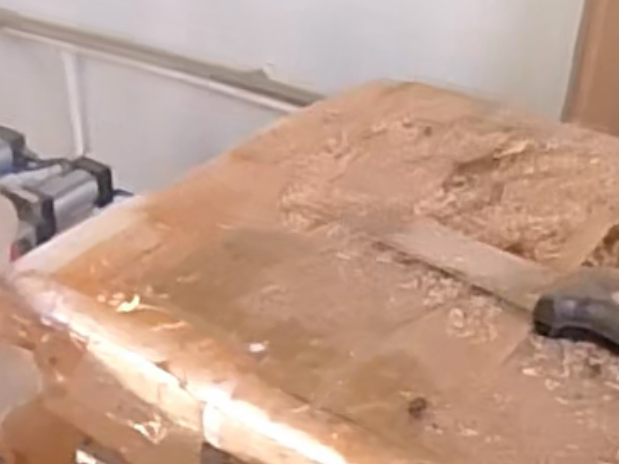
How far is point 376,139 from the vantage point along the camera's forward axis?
304mm

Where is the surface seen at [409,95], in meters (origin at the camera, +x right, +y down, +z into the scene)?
(0.031, -0.042, 0.325)

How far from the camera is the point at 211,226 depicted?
259 millimetres

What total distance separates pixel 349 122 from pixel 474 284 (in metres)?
0.089

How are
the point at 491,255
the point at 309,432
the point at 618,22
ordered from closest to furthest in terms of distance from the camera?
the point at 309,432 → the point at 491,255 → the point at 618,22

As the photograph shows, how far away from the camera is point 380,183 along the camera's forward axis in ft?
0.928

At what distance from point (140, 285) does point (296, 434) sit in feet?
0.199

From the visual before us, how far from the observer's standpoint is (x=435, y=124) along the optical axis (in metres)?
0.310

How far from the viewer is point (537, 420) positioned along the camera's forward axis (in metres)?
0.199

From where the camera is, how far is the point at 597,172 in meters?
0.288

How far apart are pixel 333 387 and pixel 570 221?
96 millimetres

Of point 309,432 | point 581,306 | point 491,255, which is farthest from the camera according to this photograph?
point 491,255

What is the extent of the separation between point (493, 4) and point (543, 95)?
16.5 cm

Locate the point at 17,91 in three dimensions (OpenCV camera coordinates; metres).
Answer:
(-0.621, -0.294, 2.176)

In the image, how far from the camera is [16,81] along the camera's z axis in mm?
2167

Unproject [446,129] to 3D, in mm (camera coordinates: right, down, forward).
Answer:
(40, -30, 309)

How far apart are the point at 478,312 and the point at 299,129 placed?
0.340ft

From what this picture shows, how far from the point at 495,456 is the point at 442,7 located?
1.502m

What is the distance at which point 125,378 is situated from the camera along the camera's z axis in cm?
22.0

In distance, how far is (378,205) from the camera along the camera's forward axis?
0.897ft

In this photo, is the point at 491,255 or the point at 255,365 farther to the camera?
the point at 491,255

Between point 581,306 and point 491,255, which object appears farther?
point 491,255

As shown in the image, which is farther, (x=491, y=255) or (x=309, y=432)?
(x=491, y=255)
